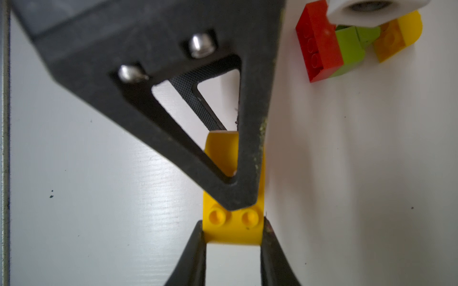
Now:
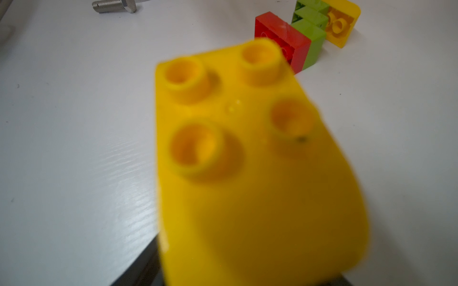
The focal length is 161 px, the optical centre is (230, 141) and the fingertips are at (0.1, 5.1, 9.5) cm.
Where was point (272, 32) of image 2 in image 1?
[313, 33]
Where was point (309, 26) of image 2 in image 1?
[354, 39]
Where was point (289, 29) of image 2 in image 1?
[331, 38]
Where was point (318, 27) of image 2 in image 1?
[364, 42]
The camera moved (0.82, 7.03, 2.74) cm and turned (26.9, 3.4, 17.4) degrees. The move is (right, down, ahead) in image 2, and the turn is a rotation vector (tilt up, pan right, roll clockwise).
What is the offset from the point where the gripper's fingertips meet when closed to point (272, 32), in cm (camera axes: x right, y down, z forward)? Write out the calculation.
In image 1: (313, 33)
Lens distortion: small
Without the rotation = (313, 33) rotated by (-26.9, -3.4, -17.4) degrees = (269, 108)
Parallax in y = 108 − 32 = 76 px
Pixels from centre = 108 − 141 = -33 px
Depth = (focal length × move down − pixels from centre × move ahead) / parallax = (161 × 7.03 − (-33) × 2.74) / 76 = (1131.83 − (-90.42)) / 76 = 1222.25 / 76 = 16.1 cm
Right of the camera ≈ 4.2 cm
Down from the camera ≈ -10.2 cm
Offset = (right, down, depth) − fingertips = (4.2, -10.2, 16.1) − (0.1, 5.1, 9.5) = (4.1, -15.3, 6.6) cm
Would closing now pinch that exact spot? no
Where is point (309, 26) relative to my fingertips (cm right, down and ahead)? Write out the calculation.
In image 1: (354, 39)
Lens distortion: small
Without the rotation = (354, 39) rotated by (-26.9, -3.4, -17.4) degrees = (301, 103)
Parallax in y = 103 − 26 = 77 px
Pixels from centre = 103 − 141 = -38 px
Depth = (focal length × move down − pixels from centre × move ahead) / parallax = (161 × 7.03 − (-38) × 2.74) / 77 = (1131.83 − (-104.12)) / 77 = 1235.95 / 77 = 16.1 cm
Right of the camera ≈ 7.9 cm
Down from the camera ≈ -10.8 cm
Offset = (right, down, depth) − fingertips = (7.9, -10.8, 16.1) − (0.1, 5.1, 9.5) = (7.8, -15.9, 6.6) cm
Would closing now pinch that exact spot? no
